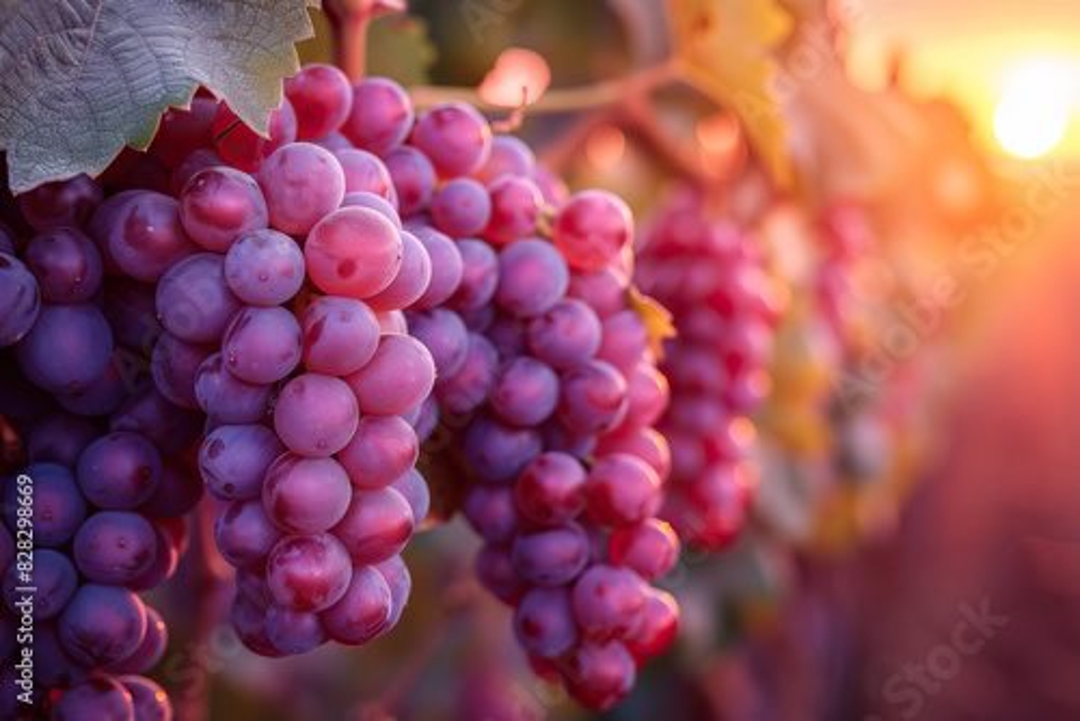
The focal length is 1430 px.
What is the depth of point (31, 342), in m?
0.286
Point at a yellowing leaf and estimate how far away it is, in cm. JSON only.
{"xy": [653, 320], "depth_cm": 35.7}
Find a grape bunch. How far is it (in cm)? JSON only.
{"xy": [543, 400], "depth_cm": 33.5}
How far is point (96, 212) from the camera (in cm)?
29.2
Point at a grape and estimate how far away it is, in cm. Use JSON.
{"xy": [353, 253], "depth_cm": 27.3}
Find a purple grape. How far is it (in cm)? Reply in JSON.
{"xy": [65, 346], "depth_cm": 28.4}
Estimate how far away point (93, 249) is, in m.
0.288
